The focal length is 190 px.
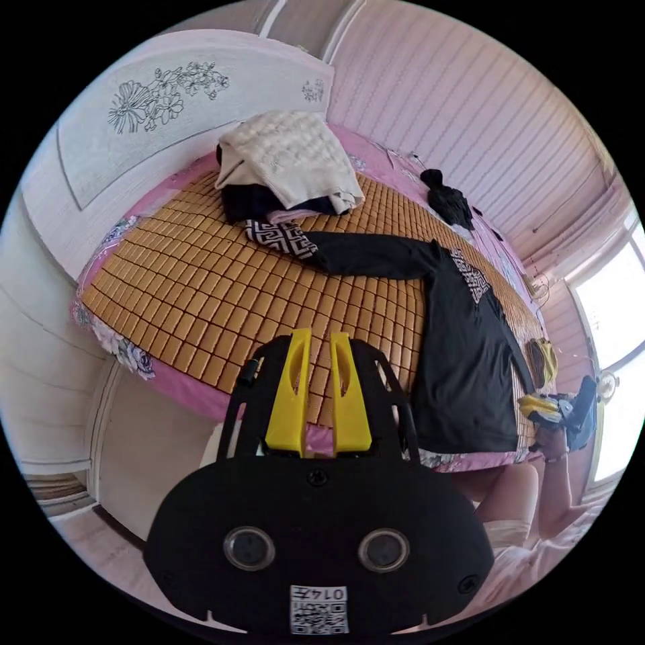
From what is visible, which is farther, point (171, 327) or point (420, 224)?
point (420, 224)

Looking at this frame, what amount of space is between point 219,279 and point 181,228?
0.17 meters

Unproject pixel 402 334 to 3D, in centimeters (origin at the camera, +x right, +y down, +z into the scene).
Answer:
(14.3, 0.9, 33.6)

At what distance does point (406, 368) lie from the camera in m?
0.32

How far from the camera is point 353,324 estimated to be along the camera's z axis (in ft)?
1.03

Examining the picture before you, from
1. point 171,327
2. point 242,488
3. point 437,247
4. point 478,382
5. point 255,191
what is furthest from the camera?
point 437,247

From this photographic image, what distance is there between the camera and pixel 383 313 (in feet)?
1.10

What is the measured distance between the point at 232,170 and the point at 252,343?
14.29 inches

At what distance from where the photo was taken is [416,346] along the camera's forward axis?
33.9 cm

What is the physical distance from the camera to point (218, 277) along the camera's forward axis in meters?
0.28

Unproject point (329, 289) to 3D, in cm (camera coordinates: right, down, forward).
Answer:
(0.8, -7.0, 32.7)

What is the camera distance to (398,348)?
1.056ft

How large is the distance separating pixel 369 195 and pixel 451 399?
63.4cm

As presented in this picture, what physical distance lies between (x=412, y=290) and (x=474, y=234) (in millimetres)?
875

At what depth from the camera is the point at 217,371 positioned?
0.23 meters

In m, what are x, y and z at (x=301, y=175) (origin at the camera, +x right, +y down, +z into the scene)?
(-0.045, -0.288, 0.285)

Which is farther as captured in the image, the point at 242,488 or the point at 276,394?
the point at 276,394

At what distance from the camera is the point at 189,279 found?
259 millimetres

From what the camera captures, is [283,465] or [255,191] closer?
[283,465]

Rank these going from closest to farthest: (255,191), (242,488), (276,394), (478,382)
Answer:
(242,488) → (276,394) → (255,191) → (478,382)

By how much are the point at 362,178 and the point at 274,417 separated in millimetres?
814

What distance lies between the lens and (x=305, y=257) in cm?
32.3

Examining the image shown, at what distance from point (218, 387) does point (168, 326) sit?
121 millimetres
